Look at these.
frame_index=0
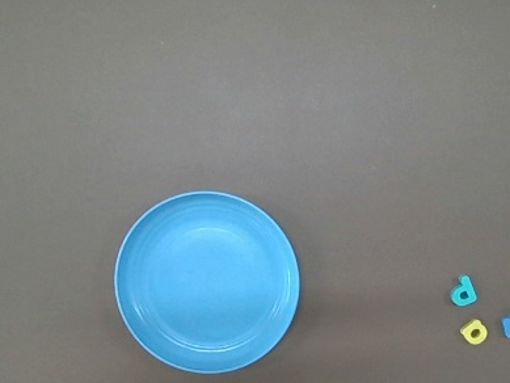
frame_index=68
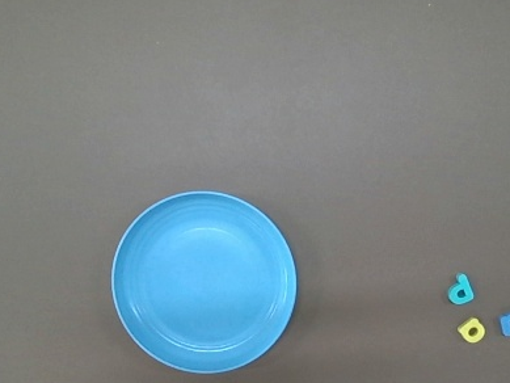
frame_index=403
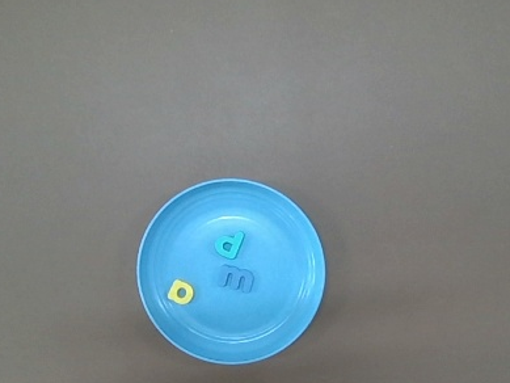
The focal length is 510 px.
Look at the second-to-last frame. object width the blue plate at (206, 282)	19.8 cm
